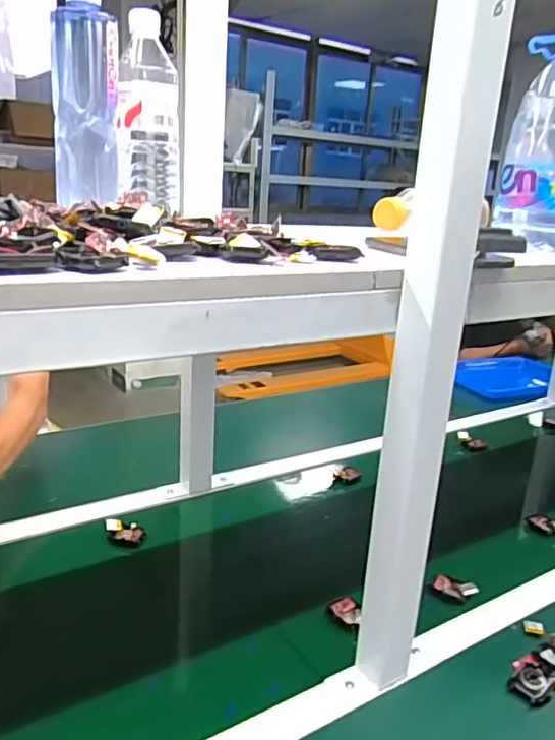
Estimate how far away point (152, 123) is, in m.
0.628
